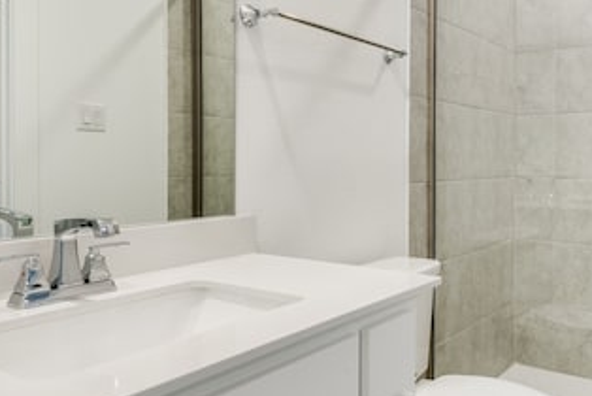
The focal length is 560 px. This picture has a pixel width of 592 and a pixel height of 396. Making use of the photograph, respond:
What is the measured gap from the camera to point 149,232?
1.18 m

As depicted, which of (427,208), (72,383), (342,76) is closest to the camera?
(72,383)

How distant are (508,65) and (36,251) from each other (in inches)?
69.7

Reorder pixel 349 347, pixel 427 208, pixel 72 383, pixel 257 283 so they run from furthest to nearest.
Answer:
pixel 427 208, pixel 257 283, pixel 349 347, pixel 72 383

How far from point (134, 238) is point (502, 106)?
60.7 inches

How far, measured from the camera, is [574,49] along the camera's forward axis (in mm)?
1899

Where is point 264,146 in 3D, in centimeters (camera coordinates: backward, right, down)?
(-142, -7, -13)

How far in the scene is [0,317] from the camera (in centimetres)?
89

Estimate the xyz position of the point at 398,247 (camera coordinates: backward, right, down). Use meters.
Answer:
(-1.96, 0.37, 0.17)

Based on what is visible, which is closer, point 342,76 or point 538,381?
point 342,76

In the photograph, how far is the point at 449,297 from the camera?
6.89 ft

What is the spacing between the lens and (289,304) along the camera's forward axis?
0.90 m

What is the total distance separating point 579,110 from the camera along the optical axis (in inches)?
73.9

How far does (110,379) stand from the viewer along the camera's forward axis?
626 millimetres

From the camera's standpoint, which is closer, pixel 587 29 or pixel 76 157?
pixel 76 157

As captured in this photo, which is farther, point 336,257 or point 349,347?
point 336,257

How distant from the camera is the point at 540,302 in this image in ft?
6.94

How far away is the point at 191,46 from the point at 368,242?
33.6 inches

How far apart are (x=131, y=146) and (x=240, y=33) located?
1.21ft

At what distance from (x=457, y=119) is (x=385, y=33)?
48 centimetres

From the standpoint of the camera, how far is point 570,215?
194 cm

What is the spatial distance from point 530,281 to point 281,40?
142cm

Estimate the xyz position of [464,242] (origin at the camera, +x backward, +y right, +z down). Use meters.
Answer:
(-2.12, 0.66, 0.17)
